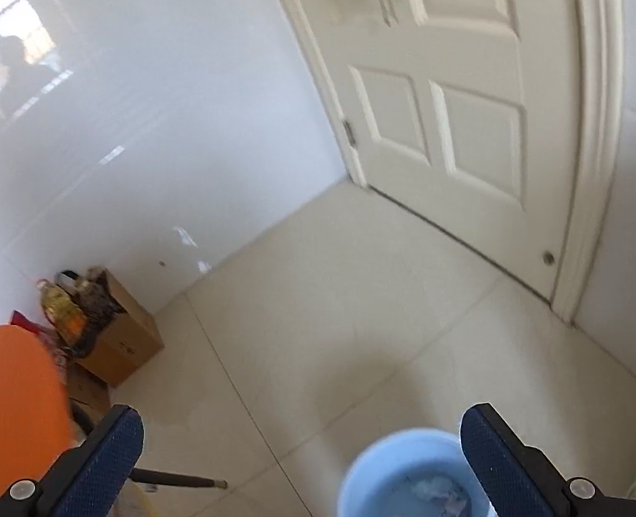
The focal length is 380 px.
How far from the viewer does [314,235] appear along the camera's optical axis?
4.508ft

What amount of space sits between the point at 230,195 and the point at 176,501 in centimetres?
98.9

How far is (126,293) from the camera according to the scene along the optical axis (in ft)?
3.954

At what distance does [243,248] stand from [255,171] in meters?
0.306

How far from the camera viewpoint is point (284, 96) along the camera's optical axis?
1.227 m

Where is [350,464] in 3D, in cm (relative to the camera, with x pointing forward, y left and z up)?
(79.5, -8.0, -47.4)

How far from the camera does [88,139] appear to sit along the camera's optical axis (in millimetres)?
935

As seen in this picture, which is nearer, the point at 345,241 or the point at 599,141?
the point at 599,141

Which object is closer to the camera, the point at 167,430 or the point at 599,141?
the point at 599,141

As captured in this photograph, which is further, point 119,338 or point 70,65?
point 119,338

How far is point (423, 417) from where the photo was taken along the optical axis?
0.826 metres

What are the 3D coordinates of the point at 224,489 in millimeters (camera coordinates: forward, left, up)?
(820, 233, -578)

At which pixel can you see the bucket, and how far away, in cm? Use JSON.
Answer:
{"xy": [413, 502], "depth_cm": 66.1}

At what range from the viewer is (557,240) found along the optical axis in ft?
2.525

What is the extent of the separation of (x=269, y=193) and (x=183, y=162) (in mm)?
354

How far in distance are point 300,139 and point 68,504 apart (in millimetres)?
1375

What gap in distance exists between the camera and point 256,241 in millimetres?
1463

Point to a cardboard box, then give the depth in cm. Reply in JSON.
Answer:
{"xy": [120, 336], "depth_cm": 108.5}

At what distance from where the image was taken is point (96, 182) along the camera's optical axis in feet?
3.308
